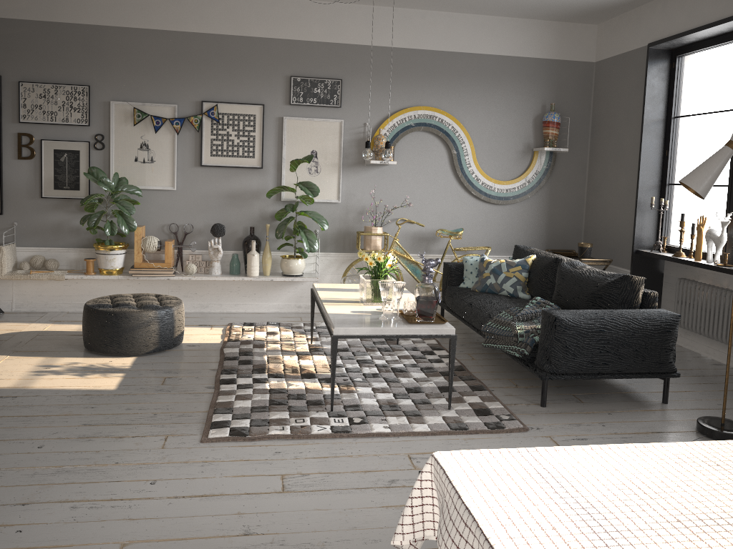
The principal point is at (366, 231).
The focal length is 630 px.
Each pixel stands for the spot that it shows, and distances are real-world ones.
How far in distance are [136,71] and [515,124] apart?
3701 millimetres

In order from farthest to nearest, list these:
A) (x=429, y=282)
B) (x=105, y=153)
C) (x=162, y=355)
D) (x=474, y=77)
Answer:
(x=474, y=77), (x=105, y=153), (x=162, y=355), (x=429, y=282)

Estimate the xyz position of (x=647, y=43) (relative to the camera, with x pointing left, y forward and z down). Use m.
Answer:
(-2.50, 5.64, -1.68)

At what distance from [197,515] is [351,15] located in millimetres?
4816

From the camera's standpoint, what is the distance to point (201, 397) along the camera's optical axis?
149 inches

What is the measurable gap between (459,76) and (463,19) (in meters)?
0.55

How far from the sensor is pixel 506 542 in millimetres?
1020

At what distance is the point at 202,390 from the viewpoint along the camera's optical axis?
392 centimetres

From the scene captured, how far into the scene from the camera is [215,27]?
587 centimetres

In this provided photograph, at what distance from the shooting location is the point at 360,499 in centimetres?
268

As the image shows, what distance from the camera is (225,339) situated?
16.7 feet

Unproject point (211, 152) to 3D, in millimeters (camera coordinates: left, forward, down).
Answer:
(1455, 5948, -740)

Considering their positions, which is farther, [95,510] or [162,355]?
[162,355]

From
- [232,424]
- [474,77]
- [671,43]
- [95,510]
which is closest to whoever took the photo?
[95,510]

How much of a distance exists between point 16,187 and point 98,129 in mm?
893

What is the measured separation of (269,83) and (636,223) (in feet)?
11.8

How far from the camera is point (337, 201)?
20.3 ft

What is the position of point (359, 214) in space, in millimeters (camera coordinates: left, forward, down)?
(67, 6264, -163)

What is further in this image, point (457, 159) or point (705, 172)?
point (457, 159)

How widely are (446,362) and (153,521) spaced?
2615 millimetres

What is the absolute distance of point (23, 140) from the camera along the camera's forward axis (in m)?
5.69

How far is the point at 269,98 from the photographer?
601 centimetres
